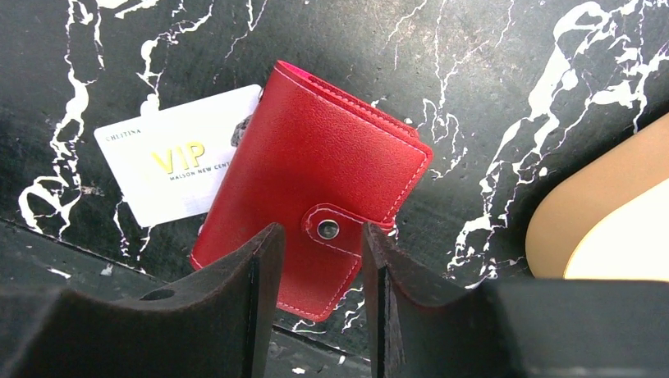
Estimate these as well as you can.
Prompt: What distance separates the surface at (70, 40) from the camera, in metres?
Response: 0.157 metres

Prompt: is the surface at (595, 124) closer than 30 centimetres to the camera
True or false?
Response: true

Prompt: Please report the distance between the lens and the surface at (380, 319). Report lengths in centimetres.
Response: 8.8 centimetres

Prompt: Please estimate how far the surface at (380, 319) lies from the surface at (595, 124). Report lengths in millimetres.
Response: 148 millimetres

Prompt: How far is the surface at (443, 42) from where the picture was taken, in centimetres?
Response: 15.3 centimetres

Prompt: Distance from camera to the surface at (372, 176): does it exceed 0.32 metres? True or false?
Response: false

